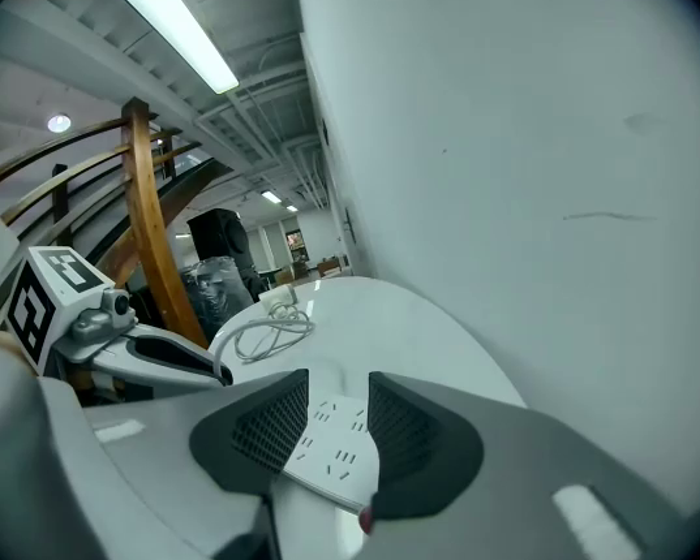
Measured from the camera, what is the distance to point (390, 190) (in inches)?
17.31

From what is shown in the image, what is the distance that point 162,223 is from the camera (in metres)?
0.90

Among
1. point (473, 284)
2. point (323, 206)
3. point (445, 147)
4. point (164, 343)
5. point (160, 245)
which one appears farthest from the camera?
point (323, 206)

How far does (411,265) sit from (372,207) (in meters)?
0.32

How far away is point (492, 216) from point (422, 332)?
0.20 metres

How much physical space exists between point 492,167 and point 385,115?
0.900ft

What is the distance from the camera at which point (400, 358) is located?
265 mm

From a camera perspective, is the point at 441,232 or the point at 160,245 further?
the point at 160,245

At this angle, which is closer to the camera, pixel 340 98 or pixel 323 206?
pixel 340 98

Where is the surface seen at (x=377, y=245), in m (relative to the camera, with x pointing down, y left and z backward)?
(-0.139, -0.110, -0.787)

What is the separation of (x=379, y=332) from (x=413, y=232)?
0.21 m

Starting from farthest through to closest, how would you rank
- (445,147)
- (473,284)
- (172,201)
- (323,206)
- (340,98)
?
(323,206), (172,201), (340,98), (473,284), (445,147)

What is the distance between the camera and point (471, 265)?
9.10 inches

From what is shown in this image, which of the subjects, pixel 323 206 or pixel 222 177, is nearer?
pixel 222 177

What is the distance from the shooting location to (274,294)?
60.7 centimetres

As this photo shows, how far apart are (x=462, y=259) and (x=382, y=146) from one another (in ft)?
1.02

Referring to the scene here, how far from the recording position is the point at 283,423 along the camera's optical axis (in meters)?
0.08

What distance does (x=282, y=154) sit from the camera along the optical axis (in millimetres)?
2293

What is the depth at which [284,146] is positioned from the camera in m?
2.04

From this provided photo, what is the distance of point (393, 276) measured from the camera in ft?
2.23

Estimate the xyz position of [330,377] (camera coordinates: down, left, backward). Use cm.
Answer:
(13.9, 2.7, -26.5)

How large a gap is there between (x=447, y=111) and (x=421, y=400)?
26.3 centimetres

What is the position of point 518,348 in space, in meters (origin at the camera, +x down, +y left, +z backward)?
(0.073, -0.181, -0.172)
